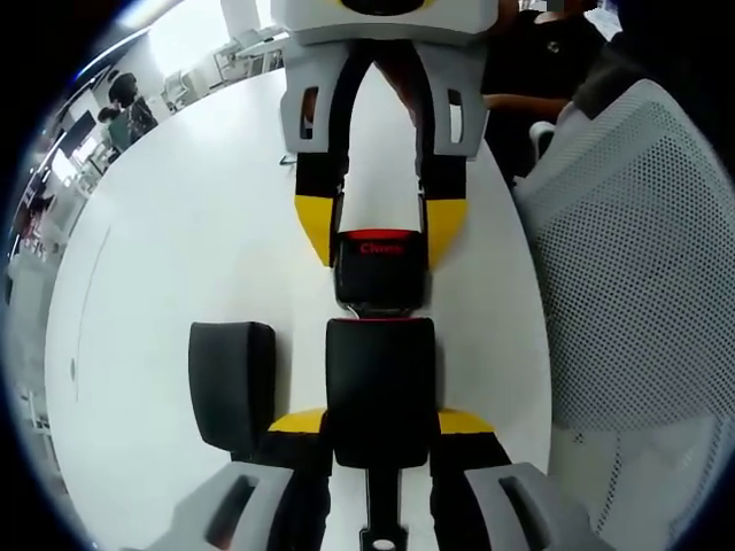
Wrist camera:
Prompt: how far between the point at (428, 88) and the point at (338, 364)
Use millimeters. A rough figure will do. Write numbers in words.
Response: one hundred thirty-four millimetres

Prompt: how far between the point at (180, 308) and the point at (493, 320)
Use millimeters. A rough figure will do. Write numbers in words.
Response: two hundred twenty-nine millimetres

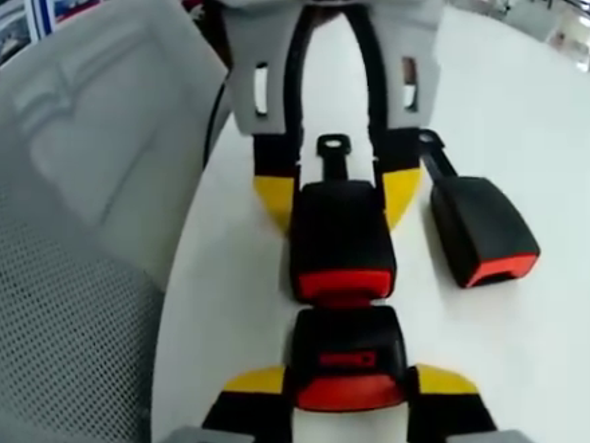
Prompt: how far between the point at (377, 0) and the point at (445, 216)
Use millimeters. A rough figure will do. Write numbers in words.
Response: one hundred twenty-four millimetres

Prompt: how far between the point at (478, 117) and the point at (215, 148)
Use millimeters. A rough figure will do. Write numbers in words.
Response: two hundred eighty-two millimetres

